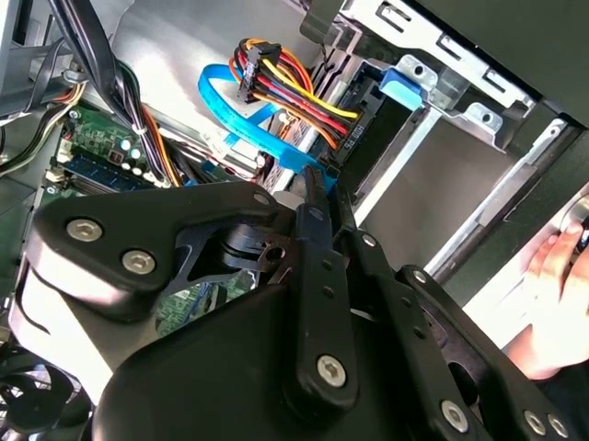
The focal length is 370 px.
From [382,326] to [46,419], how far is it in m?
0.326

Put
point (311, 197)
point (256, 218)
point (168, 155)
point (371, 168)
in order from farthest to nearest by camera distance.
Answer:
point (168, 155)
point (371, 168)
point (311, 197)
point (256, 218)

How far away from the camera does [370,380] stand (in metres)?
0.077

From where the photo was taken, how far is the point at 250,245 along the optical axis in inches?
4.49

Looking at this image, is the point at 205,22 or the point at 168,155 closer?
the point at 168,155

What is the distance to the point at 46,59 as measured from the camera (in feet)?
0.651

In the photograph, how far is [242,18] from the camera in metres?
0.268

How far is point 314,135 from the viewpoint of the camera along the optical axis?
0.528 feet

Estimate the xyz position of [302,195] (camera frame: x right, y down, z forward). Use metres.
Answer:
(0.003, -0.009, 0.140)

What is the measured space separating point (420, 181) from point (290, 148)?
12.7 centimetres

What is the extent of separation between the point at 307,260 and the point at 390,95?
0.082 meters

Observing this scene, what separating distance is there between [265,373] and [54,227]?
5.0cm

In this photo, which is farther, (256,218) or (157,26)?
(157,26)

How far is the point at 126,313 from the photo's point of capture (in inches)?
2.77

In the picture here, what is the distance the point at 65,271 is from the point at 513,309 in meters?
0.457

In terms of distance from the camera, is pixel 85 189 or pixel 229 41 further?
pixel 85 189

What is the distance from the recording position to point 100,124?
28.5cm

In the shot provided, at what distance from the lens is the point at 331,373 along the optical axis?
6.6cm

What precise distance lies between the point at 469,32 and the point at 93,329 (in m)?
0.137

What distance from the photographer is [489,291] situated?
1.294 feet

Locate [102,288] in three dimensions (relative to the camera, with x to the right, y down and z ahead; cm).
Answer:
(-3.5, 1.3, 6.7)

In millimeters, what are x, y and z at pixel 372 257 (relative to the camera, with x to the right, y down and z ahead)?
(25, 13, 117)

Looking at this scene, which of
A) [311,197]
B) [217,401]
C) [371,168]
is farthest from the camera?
[371,168]
